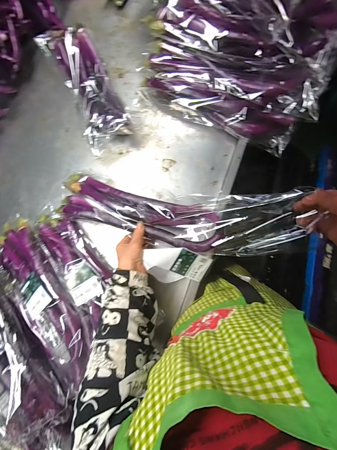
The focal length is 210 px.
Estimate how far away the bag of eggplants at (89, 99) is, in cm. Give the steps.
Edge pixels: (37, 35), (100, 155)
Physical size ≈ 34.8 cm
Size in pixels = √((100 - 37)² + (155 - 35)²) = 136 px
Depth = focal length × physical size / size in pixels = 210 × 34.8 / 136 = 53.7 cm
